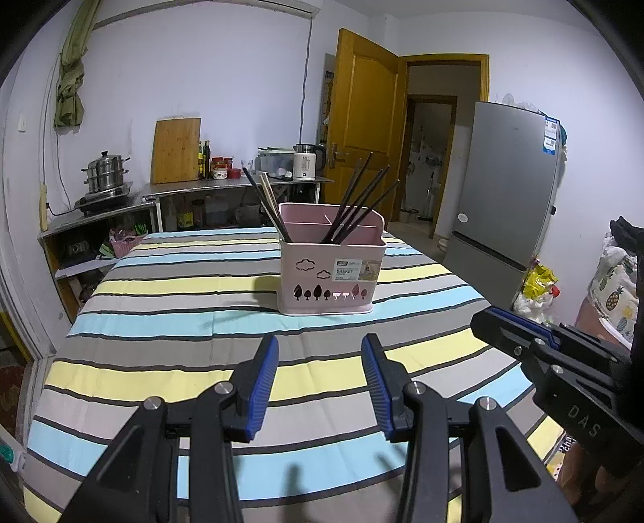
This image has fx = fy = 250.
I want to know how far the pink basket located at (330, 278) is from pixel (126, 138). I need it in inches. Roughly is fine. They're about 66 in apart.
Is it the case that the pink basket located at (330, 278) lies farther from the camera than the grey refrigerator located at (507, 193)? no
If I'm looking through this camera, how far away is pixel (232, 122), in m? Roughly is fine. Approximately 1.40 m.
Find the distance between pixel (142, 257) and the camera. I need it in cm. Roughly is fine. Somewhere near 44 cm.
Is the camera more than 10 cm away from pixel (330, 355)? yes
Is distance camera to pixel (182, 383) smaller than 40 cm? yes
